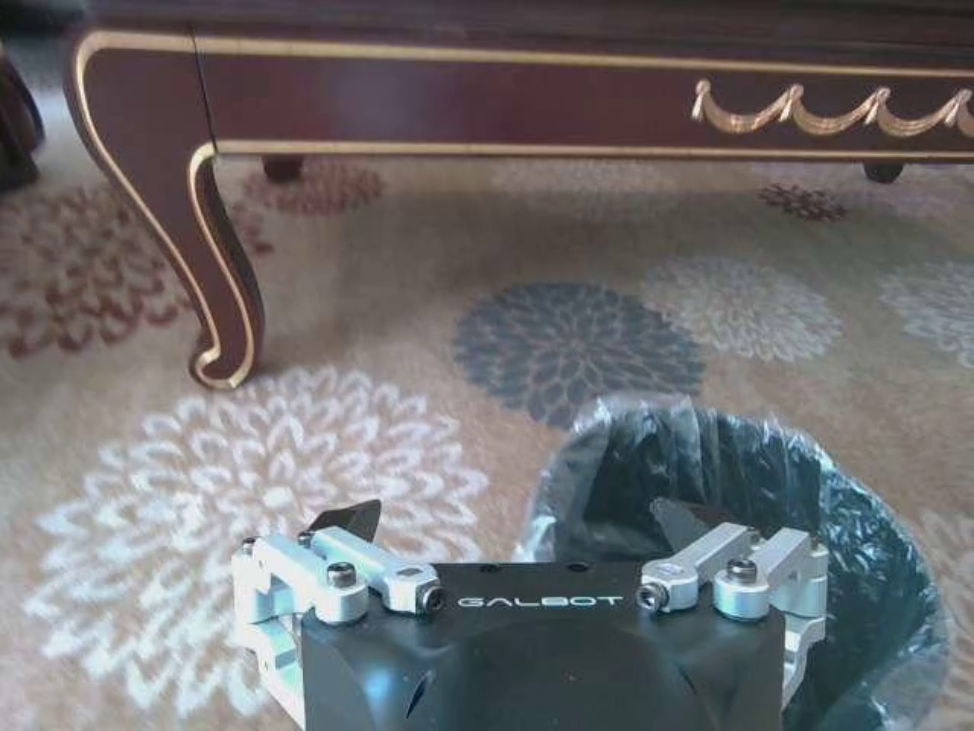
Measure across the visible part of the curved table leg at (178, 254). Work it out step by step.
Actual size ≈ 40.1 cm
Edges: (120, 32), (213, 385)
Apparent size = √((213 - 120)² + (385 - 32)²) = 365 px
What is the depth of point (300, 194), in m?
1.263
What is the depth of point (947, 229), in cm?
136.0
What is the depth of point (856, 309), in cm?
104.6
